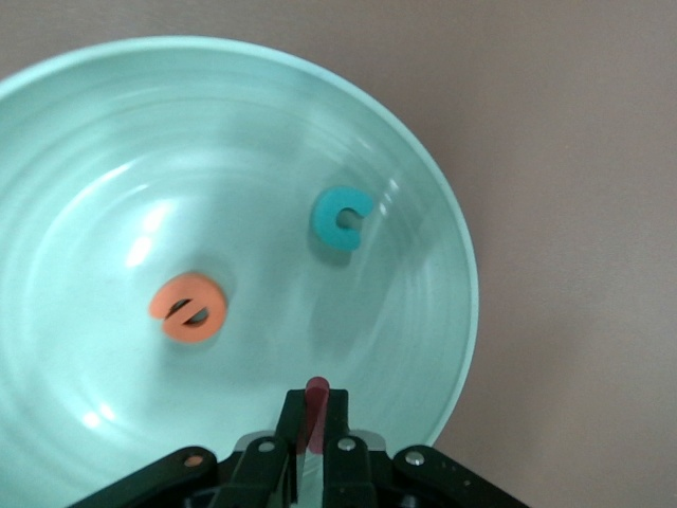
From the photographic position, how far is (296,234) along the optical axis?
6.38 inches

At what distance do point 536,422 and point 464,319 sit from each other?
10.5 cm

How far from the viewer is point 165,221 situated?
14.9 cm

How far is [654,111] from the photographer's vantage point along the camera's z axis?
19.7 cm

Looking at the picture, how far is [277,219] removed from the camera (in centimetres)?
15.9

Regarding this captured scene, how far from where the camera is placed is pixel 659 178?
0.680 feet

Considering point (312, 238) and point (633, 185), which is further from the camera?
point (633, 185)

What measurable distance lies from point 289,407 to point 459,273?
81mm

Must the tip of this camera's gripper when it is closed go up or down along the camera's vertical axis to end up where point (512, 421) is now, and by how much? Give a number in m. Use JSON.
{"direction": "down", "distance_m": 0.025}

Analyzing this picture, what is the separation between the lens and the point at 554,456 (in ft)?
0.760

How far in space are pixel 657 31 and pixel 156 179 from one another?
22.9 centimetres

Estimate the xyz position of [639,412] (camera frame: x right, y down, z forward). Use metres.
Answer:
(0.177, 0.091, 0.242)

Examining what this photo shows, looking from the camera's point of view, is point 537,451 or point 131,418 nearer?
point 131,418

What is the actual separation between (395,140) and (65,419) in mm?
162

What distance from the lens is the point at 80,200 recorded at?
5.48 inches

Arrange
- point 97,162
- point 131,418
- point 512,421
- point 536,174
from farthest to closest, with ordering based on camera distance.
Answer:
point 512,421, point 536,174, point 131,418, point 97,162

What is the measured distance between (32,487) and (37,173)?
11.3 cm

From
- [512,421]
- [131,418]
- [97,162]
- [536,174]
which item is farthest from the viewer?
[512,421]

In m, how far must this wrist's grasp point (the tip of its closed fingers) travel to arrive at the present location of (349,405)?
0.023

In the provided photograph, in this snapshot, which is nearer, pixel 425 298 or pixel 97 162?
pixel 97 162

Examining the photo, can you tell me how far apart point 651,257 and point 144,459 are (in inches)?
10.44

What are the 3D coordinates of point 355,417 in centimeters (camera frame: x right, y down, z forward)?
(0.6, 7.1, 18.2)

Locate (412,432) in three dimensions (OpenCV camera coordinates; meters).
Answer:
(0.030, 0.075, 0.177)

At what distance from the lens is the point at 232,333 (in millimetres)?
165

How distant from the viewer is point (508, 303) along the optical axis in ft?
0.657

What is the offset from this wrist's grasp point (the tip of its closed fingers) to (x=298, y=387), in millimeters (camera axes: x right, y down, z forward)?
(-8, -7, 12)

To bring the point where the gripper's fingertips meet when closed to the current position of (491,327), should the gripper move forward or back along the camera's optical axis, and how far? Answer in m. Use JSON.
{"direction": "forward", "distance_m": 0.037}
